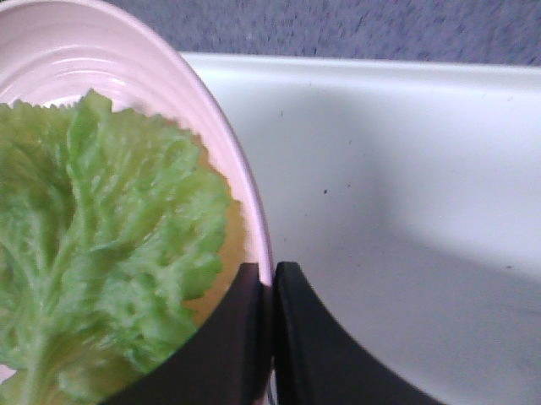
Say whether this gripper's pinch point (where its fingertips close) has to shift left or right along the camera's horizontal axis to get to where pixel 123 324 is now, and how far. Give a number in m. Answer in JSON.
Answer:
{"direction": "left", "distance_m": 0.046}

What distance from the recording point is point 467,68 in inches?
8.33

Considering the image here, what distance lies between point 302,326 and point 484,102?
17.3 cm

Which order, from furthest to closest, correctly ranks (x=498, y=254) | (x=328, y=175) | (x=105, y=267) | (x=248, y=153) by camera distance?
(x=248, y=153) > (x=328, y=175) > (x=498, y=254) > (x=105, y=267)

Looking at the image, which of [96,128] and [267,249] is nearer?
[267,249]

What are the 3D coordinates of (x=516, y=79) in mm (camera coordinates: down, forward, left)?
(-52, 200, -116)

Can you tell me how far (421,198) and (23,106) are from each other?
0.177 metres

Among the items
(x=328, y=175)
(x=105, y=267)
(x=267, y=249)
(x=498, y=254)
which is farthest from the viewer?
(x=328, y=175)

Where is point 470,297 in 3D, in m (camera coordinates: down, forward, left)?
(0.048, 0.186, -0.088)

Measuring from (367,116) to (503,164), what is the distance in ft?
0.238

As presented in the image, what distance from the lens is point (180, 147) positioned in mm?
138

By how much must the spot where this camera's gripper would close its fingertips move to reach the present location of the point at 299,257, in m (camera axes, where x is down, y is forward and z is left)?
(0.007, 0.108, -0.016)

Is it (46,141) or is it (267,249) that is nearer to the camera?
(267,249)

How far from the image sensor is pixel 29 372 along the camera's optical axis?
0.437ft

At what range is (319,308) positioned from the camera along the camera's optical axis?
3.58 inches

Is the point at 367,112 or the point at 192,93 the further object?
the point at 367,112

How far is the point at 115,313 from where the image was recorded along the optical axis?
0.134m

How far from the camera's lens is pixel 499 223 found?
0.189 meters

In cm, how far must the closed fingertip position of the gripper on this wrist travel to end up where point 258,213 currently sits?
2.3

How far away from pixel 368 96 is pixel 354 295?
0.362 ft

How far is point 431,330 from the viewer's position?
0.189m

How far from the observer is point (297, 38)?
282mm

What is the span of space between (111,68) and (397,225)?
0.484 feet

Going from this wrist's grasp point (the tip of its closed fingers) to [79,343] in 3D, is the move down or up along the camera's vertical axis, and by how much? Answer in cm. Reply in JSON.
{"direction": "down", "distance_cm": 2.0}

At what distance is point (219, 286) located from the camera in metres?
0.131

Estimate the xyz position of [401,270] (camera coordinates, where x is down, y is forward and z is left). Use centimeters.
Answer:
(3.9, 20.3, -6.3)

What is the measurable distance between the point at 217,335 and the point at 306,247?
0.152 metres
